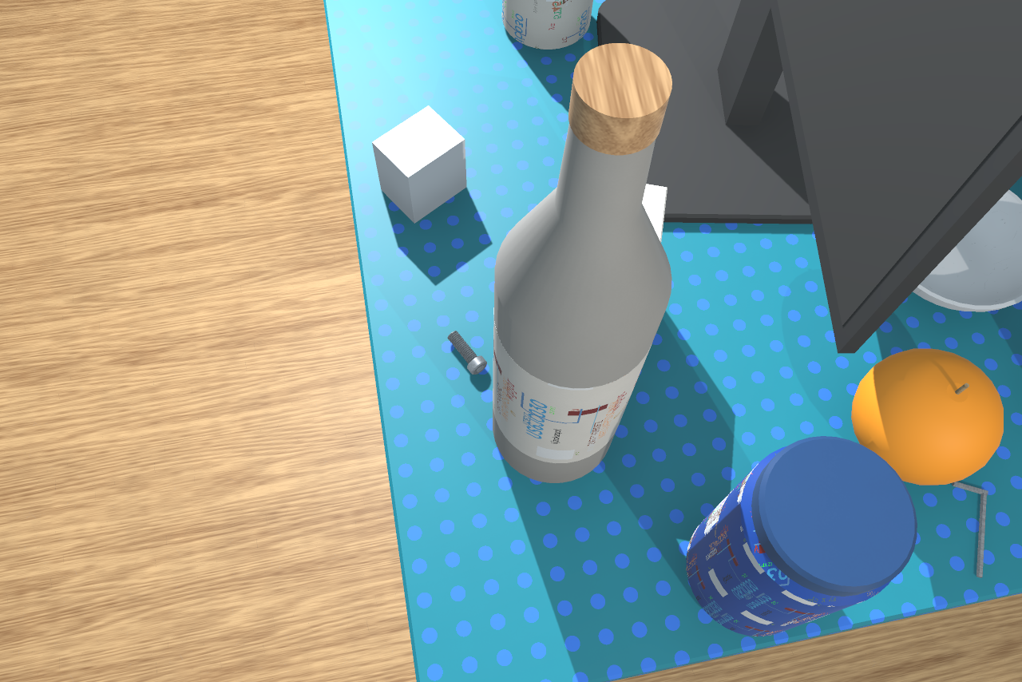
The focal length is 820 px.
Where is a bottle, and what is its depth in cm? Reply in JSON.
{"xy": [583, 277], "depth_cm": 31.1}
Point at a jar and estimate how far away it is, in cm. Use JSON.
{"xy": [802, 537], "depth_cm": 35.0}
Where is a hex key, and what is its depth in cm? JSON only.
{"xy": [980, 524], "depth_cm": 49.6}
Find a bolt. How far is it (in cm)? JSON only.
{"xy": [467, 354], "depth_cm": 52.9}
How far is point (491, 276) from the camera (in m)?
0.566
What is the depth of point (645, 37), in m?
0.654
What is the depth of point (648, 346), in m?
0.366
